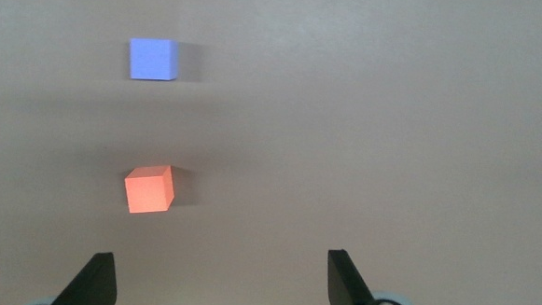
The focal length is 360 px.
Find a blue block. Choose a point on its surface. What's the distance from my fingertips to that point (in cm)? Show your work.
Where the fingertips would meet: pixel (222, 256), depth: about 16.4 cm
Blue block: pixel (153, 56), depth: about 54.3 cm
Ahead = object depth - fingertip depth = 54.3 - 16.4 = 37.9 cm
Right of the fingertips: about -12.8 cm
Down from the fingertips: about -16.4 cm
Straight-line distance = sqrt(ahead^2 + right^2 + down^2) = sqrt(37.9^2 + (-12.8)^2 + (-16.4)^2) = 43.2 cm
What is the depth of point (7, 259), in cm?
68.0
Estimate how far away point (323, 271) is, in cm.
67.8
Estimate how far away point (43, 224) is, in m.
0.664
